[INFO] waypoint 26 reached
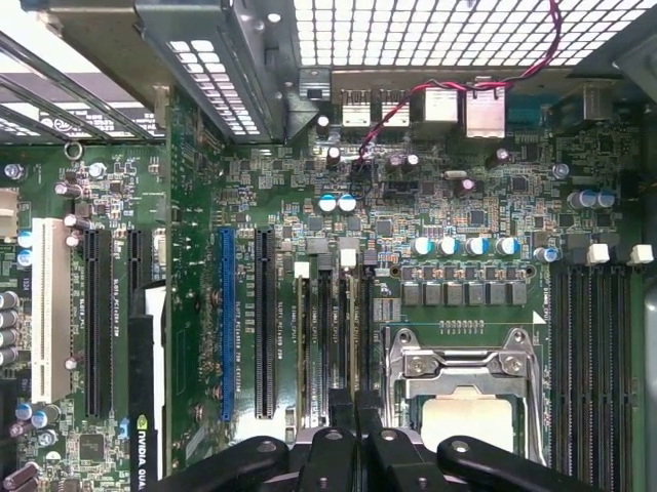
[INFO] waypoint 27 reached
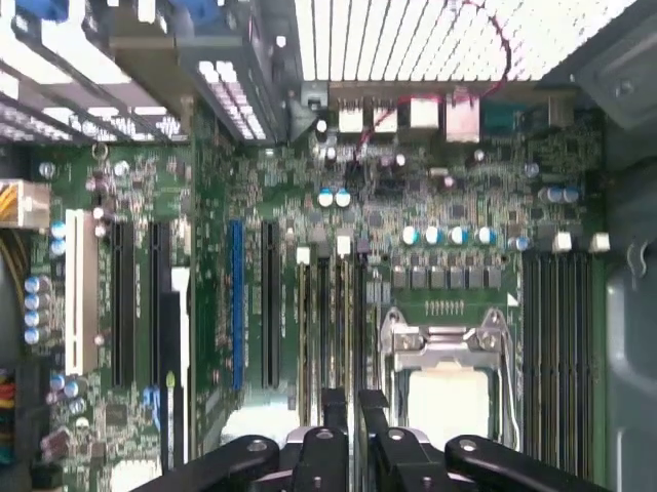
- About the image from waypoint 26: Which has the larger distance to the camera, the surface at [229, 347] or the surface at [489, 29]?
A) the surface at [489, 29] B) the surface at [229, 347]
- B
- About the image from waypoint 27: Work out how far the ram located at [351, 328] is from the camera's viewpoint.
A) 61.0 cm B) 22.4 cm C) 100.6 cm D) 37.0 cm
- B
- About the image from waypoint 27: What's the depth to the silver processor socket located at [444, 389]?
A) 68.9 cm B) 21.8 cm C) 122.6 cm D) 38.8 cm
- B
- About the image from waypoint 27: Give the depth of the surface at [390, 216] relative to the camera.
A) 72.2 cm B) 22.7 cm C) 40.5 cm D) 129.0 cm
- B
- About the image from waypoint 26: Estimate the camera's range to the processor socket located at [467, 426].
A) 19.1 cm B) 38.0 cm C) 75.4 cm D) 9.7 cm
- A
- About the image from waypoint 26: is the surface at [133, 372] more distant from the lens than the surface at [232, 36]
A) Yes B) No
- A
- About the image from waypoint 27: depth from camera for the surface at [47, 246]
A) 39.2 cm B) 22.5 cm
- B
